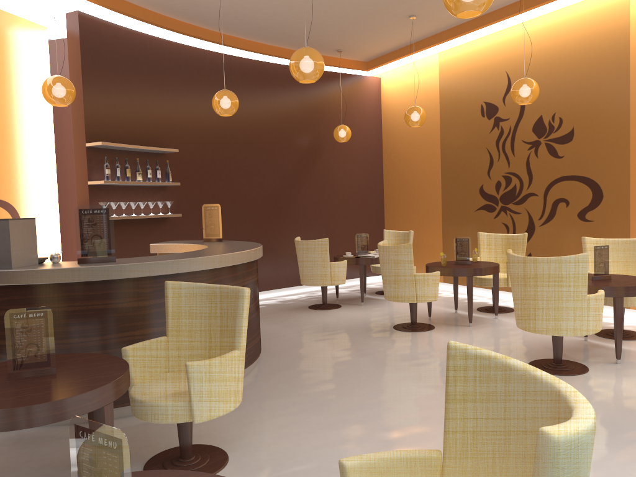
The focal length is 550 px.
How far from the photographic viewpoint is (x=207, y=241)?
238 inches

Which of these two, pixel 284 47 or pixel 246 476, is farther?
pixel 284 47

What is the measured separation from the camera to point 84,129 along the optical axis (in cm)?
643

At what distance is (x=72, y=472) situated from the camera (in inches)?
48.2

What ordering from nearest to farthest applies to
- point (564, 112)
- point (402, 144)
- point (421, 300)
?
point (421, 300) → point (564, 112) → point (402, 144)

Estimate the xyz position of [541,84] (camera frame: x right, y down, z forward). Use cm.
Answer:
(299, -206, 739)

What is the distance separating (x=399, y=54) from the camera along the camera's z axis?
9124 millimetres

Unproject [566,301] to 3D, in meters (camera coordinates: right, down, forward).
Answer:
(1.95, 0.50, 4.34)

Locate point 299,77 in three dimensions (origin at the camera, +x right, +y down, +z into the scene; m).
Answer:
(-0.15, -1.33, 4.57)

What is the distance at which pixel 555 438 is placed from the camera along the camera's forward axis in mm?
1022

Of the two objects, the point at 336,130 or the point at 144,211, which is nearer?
the point at 144,211

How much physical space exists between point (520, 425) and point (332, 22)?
710 cm

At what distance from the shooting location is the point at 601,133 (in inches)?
264

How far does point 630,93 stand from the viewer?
6.40 m

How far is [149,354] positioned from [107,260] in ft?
3.25

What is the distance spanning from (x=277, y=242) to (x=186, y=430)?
19.9 feet

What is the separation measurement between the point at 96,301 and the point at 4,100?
12.4ft

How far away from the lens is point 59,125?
7452 mm

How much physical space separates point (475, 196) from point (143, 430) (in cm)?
630

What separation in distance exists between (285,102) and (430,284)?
448 cm

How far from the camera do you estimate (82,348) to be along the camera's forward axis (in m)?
3.77

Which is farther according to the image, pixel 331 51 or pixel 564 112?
pixel 331 51

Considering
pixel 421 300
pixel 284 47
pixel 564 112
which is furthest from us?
pixel 284 47
